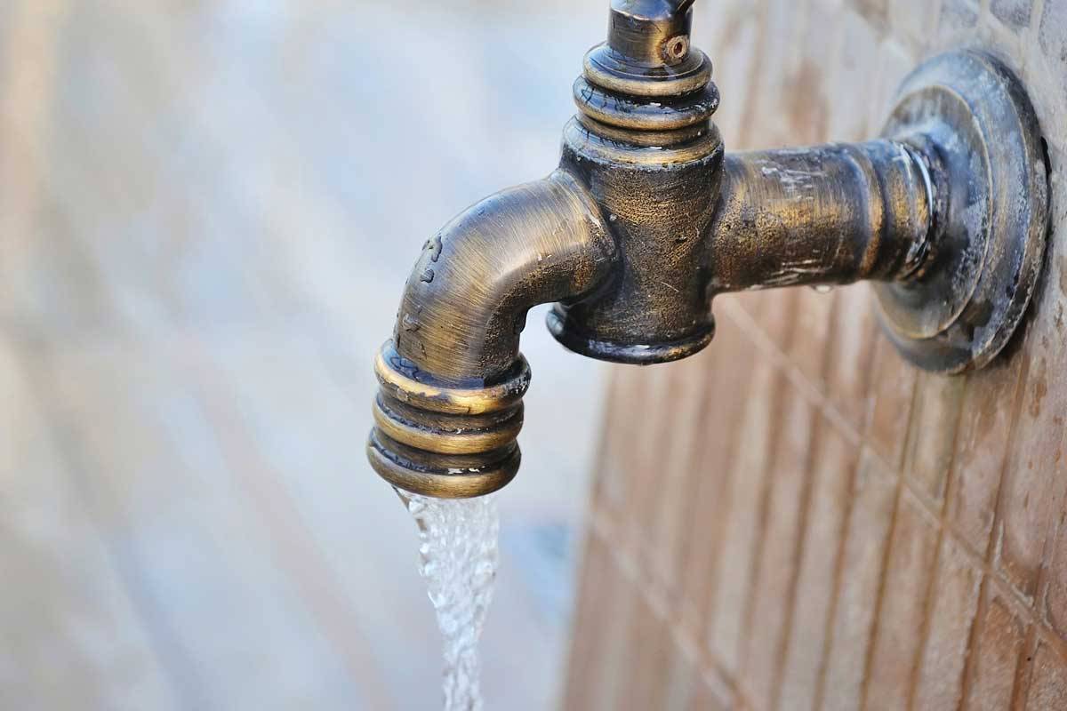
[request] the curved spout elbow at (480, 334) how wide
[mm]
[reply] 26 mm or so.
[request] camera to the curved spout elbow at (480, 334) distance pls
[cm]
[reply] 38 cm.
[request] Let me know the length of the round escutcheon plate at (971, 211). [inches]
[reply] It's about 2 in long.
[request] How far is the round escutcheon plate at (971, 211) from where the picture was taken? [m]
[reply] 0.40 m or so.
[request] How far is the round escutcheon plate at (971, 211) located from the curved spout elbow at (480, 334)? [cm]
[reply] Close to 10 cm.
